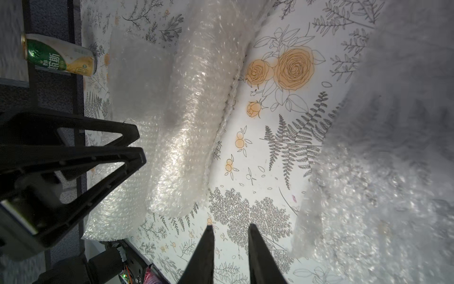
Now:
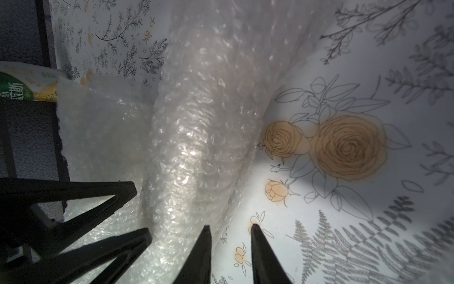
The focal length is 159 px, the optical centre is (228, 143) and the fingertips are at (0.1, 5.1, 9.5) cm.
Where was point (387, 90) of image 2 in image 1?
[313, 30]
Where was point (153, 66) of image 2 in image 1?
[169, 36]
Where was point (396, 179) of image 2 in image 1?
[319, 82]
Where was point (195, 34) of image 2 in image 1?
out of view
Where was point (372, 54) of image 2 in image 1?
[305, 10]
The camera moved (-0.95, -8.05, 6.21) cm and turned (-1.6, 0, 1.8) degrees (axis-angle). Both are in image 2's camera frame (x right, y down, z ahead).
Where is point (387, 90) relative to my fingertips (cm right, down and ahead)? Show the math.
In image 1: (313, 30)
Lens distortion: small
Without the rotation = (313, 30) rotated by (1.6, 0, -1.8) degrees = (311, 20)
Parallax in x = 311 - 387 = -76 px
Pixels from centre = 311 - 228 = 83 px
Depth = (focal length · move right - pixels from centre · move ahead) / parallax = (159 · (-0.95) - 83 · 6.21) / (-76) = (-151.05 - 515.43) / (-76) = -666.48 / (-76) = 8.8 cm
Right of the camera ≈ 8.8 cm
Down from the camera ≈ -2.7 cm
From the fingertips = (right, down, depth) - fingertips = (8.8, -2.7, 8.8) - (0.1, 5.1, 9.5) = (8.7, -7.8, -0.7) cm
Would closing now pinch that exact spot? no
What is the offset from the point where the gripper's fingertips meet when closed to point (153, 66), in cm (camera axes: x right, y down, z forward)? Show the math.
In image 1: (169, 36)
Lens distortion: small, but non-square pixels can throw off triangulation
Estimated depth ≈ 19.5 cm
Right of the camera ≈ -9.3 cm
Down from the camera ≈ -8.7 cm
From the fingertips = (right, down, depth) - fingertips = (-9.3, -8.7, 19.5) - (0.1, 5.1, 9.5) = (-9.4, -13.8, 10.0) cm
Would closing now pinch that exact spot? no
